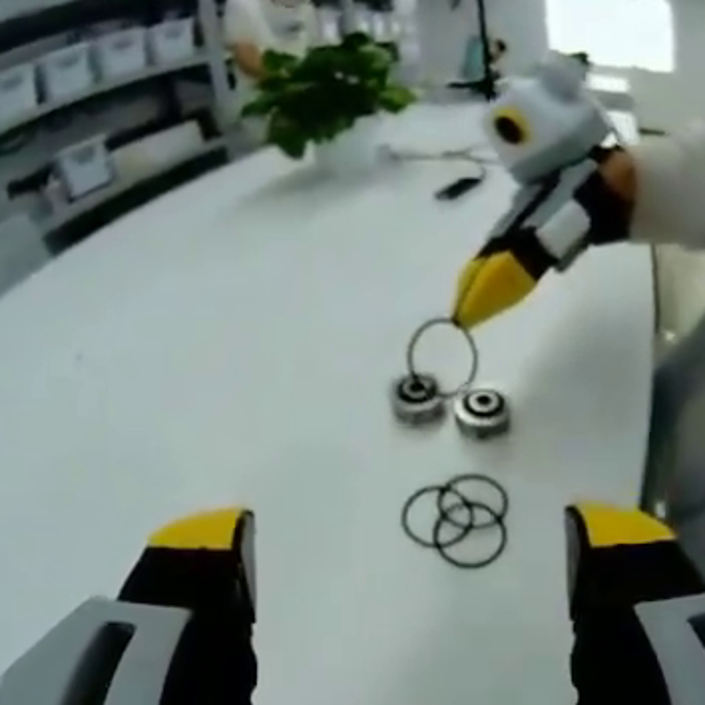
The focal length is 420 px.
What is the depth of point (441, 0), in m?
4.186
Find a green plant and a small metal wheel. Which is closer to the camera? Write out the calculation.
Green plant: pixel (311, 96), depth ~ 72.4 cm
Small metal wheel: pixel (480, 409), depth ~ 28.5 cm
Compare the depths: 28.5 < 72.4
Closer: small metal wheel
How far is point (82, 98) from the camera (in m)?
1.486
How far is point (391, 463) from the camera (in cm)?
27.8
